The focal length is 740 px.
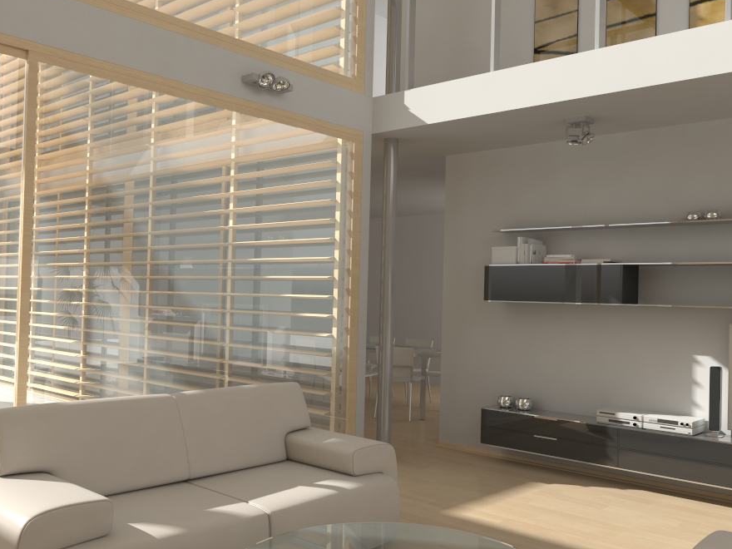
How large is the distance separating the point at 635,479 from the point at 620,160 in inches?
96.6

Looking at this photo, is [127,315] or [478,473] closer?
[127,315]

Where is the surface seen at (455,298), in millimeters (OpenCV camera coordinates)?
(822, 218, 6771)

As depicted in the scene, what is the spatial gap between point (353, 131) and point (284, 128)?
2.38ft

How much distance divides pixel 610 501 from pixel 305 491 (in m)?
2.55

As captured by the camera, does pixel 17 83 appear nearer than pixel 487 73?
Yes

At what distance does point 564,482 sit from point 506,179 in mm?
2580

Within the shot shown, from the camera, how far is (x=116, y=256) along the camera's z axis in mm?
4384

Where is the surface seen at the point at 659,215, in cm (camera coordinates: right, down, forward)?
(221, -45, 555)

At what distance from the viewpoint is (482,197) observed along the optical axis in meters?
6.62

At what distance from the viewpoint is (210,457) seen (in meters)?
3.75

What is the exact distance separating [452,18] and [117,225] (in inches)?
158

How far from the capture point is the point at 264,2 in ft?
17.1

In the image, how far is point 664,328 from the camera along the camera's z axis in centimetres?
549

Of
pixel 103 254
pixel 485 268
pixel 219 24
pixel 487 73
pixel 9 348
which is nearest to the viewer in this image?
pixel 9 348

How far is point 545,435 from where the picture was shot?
578 centimetres

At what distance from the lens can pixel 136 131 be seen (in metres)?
4.49

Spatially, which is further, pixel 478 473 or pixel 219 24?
pixel 478 473

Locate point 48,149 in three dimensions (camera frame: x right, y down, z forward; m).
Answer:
(-1.75, -0.69, 4.09)

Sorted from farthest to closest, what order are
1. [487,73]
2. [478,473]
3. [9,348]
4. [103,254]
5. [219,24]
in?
[478,473] → [487,73] → [219,24] → [103,254] → [9,348]

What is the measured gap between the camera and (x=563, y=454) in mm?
5664

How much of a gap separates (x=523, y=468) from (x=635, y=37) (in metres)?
3.52

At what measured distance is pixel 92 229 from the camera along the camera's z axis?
4.28 m
